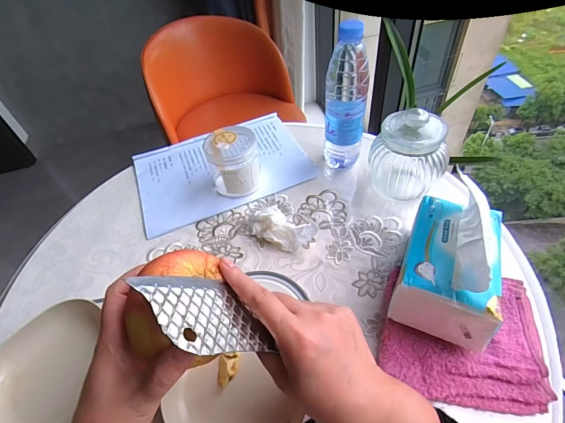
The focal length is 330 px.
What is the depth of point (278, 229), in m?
0.45
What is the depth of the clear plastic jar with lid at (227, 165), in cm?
52.3
